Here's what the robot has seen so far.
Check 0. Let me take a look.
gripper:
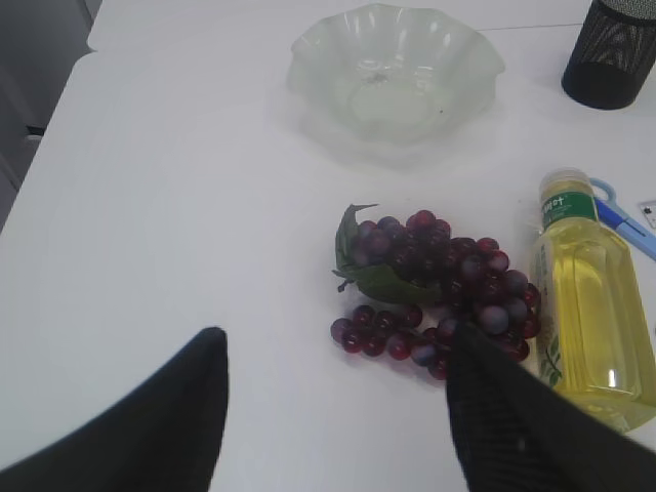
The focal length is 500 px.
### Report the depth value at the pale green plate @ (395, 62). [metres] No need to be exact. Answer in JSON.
{"answer_m": 0.59}

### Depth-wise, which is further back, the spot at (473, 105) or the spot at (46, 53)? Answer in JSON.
{"answer": "spot at (46, 53)"}

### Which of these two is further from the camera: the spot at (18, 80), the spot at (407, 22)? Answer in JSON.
{"answer": "spot at (18, 80)"}

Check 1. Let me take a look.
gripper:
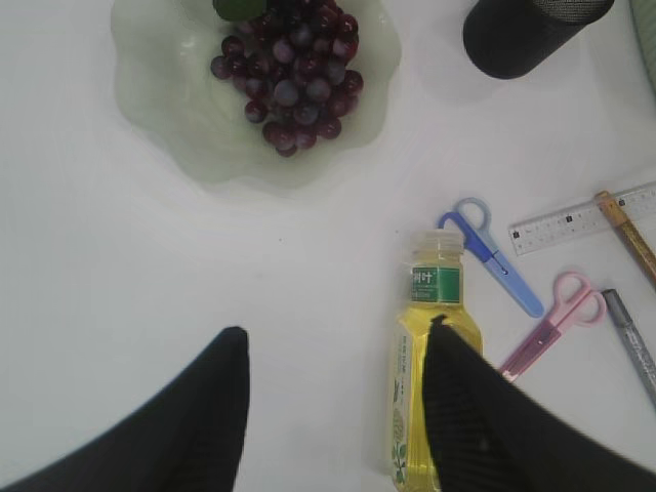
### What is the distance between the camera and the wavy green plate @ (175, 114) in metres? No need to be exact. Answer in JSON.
{"answer_m": 0.41}

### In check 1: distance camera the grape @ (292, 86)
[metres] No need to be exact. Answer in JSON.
{"answer_m": 0.37}

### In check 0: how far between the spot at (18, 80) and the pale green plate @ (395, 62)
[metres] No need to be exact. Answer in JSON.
{"answer_m": 1.00}

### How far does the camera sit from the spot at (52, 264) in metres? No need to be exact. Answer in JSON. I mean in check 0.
{"answer_m": 0.45}

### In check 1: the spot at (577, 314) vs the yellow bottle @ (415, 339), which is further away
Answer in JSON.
{"answer": "spot at (577, 314)"}

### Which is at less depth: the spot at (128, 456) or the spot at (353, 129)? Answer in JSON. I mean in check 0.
{"answer": "spot at (128, 456)"}

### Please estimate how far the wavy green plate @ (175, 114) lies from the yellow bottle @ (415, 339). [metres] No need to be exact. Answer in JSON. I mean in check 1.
{"answer_m": 0.26}

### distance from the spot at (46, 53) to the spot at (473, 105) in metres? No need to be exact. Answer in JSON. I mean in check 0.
{"answer_m": 1.01}

